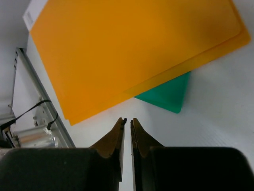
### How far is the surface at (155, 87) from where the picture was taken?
18.3 centimetres

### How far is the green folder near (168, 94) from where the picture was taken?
17.7 centimetres

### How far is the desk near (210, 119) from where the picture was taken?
15.4 centimetres

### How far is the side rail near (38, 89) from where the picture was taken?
43.4 centimetres

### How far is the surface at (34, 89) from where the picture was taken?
45.2 centimetres

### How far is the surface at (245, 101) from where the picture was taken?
13.3 centimetres

